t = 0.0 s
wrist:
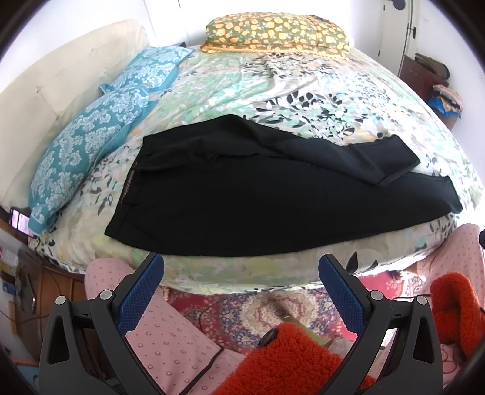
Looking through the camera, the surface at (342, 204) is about 31.7 centimetres away.
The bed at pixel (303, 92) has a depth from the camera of 58.1 centimetres.
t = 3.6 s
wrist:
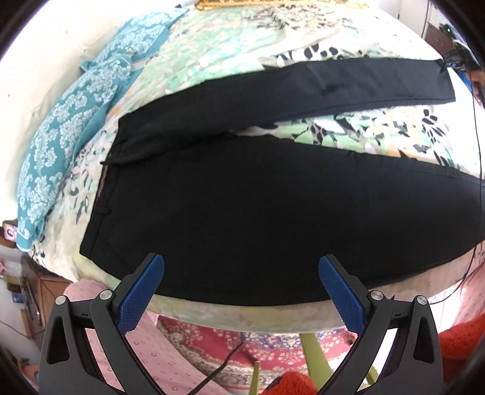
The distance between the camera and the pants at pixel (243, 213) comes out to 22.7 centimetres.
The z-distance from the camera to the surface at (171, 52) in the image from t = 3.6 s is 47.6 centimetres.
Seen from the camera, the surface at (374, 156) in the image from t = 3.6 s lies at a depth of 21.9 centimetres.
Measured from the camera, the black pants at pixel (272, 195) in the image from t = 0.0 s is 35.1 centimetres away.
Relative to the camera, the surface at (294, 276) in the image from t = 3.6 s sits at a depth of 19.2 centimetres.
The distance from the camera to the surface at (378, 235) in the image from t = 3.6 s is 17.8 centimetres.
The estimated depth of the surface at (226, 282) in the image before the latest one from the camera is 30.0 centimetres.
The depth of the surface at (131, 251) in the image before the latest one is 32.3 centimetres.
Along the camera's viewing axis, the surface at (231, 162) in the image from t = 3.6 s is 25.2 centimetres out.
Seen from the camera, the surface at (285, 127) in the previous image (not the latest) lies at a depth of 48.8 centimetres.
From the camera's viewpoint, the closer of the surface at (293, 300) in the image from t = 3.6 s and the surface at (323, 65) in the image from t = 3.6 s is the surface at (293, 300) in the image from t = 3.6 s.
